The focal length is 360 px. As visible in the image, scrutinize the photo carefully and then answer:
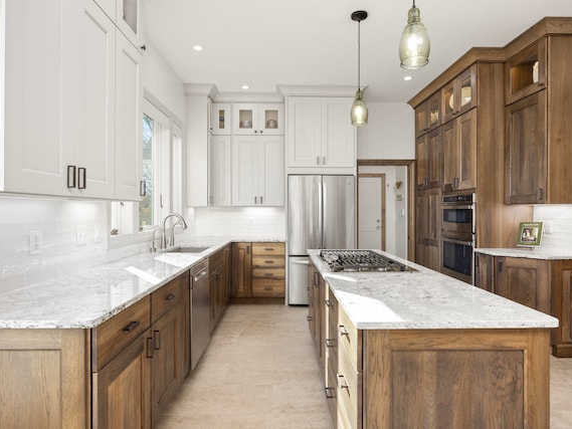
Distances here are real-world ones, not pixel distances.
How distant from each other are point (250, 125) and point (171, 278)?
11.5 ft

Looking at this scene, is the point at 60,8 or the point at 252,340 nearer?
the point at 60,8

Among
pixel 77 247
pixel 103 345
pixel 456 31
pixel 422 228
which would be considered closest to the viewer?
pixel 103 345

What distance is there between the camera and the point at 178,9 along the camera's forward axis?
2951 millimetres

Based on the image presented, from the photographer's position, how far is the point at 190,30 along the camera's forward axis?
3300 millimetres

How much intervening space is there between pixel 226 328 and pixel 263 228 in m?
1.87

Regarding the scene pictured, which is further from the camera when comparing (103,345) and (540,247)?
(540,247)

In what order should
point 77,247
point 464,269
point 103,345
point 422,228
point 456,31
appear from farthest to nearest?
point 422,228 > point 464,269 > point 456,31 > point 77,247 > point 103,345

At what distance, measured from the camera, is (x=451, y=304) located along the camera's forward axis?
4.91ft

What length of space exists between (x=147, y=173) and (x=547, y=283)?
3.86m

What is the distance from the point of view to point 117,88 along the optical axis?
199cm

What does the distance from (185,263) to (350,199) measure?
2.72 meters

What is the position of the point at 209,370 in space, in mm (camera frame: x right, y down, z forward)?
(-603, 1228, 2879)

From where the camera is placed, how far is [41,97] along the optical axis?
1377mm

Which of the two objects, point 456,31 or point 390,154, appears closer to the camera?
point 456,31

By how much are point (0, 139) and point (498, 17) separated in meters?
3.58

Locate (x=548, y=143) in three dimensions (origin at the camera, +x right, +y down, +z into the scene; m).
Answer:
(2.27, -0.62, 3.14)

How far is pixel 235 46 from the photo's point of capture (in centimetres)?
362

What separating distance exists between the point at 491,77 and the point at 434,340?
11.1ft

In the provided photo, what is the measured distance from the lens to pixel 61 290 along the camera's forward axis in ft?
5.56

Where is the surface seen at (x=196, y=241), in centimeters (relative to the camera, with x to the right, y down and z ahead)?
(-114, 35, 464)

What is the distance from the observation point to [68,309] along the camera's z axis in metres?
1.36

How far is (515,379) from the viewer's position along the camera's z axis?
4.35 feet
